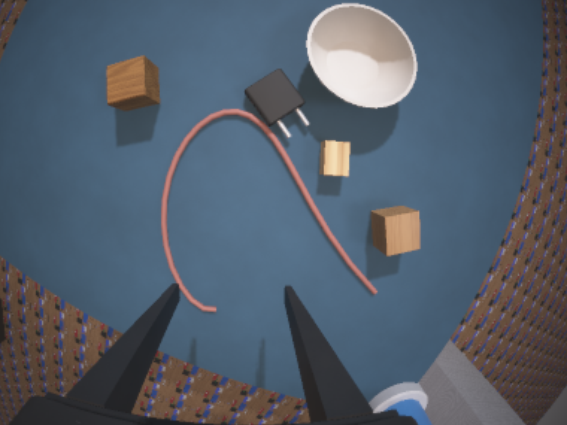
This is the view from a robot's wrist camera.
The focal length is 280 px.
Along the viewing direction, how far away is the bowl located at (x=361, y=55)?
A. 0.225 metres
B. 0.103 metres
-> A
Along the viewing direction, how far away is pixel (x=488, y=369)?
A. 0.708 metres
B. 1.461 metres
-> B
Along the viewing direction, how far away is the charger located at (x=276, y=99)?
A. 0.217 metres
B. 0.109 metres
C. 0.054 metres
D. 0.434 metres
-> A
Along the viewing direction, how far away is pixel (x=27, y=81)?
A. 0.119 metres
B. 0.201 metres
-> B
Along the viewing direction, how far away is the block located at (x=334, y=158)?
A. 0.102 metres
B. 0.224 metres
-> B
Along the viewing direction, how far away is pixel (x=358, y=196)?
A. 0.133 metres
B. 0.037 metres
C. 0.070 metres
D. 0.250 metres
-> D
